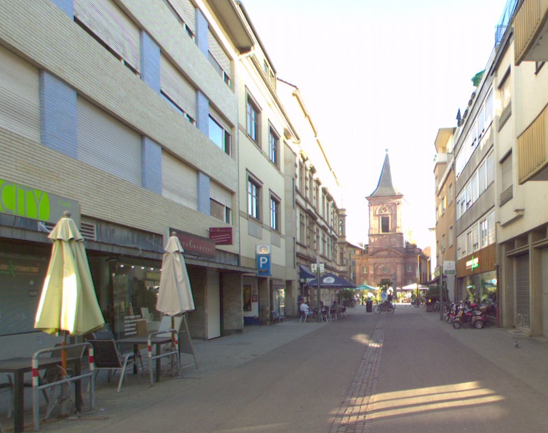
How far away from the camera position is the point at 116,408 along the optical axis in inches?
267

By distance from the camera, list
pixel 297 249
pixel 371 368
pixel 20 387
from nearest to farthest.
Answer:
pixel 20 387 < pixel 371 368 < pixel 297 249

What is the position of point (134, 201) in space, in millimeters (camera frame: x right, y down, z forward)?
(-3244, -244, 12595)

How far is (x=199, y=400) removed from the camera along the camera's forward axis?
267 inches

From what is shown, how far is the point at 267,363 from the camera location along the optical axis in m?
10.4

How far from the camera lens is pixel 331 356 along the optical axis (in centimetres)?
1118

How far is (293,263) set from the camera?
28605 millimetres

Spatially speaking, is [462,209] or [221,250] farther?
[462,209]

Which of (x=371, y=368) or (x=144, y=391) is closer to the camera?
(x=144, y=391)

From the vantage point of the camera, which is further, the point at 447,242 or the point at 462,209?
the point at 447,242

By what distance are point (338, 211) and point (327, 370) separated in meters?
47.9

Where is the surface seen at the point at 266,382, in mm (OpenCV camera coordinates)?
(-140, 2960, 7915)

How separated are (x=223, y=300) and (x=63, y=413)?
1294cm

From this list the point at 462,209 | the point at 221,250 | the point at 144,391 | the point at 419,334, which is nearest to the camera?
the point at 144,391

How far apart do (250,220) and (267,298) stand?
468 cm

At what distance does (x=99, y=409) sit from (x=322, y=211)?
38.0 m

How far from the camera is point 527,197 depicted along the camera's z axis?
44.7 feet

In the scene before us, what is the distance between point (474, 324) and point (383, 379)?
12.0 meters

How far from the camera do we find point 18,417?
5.71 m

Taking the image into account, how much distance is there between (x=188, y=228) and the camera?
607 inches

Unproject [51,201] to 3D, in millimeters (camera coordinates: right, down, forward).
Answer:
(-3503, -135, 8818)

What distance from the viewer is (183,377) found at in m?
9.03

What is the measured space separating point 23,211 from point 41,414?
10.4 ft
